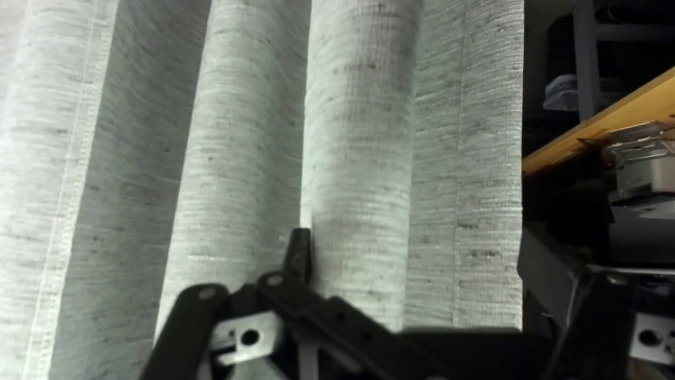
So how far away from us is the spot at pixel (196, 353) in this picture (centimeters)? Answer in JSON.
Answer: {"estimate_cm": 8.6}
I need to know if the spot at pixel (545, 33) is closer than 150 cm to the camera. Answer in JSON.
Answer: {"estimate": false}
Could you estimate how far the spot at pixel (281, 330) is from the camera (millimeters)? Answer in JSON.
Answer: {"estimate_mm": 114}
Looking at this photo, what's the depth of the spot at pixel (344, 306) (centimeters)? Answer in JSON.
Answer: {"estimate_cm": 9.6}
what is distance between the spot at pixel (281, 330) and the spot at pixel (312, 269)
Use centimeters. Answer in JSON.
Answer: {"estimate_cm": 4.4}
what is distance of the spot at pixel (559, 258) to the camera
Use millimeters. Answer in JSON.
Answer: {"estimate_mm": 130}
